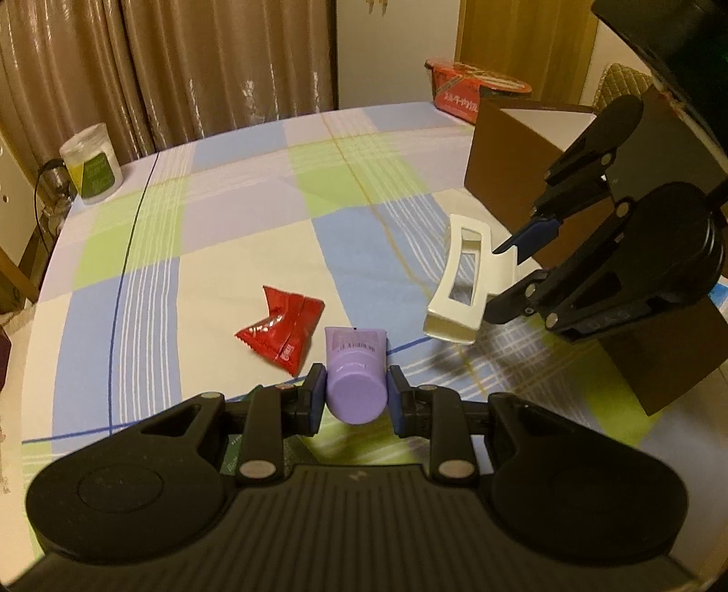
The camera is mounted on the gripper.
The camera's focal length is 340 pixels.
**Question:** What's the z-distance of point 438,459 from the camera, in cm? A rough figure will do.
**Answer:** Point 438,459 sits about 6 centimeters away.

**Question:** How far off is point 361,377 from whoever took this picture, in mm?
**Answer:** About 137 millimeters.

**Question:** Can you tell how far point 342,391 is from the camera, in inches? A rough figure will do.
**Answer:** Estimated at 5 inches.

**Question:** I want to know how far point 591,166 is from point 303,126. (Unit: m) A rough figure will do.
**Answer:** They're about 0.46 meters apart.

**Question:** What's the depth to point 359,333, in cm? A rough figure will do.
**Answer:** Close to 16 centimeters.

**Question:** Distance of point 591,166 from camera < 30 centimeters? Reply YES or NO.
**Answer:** YES

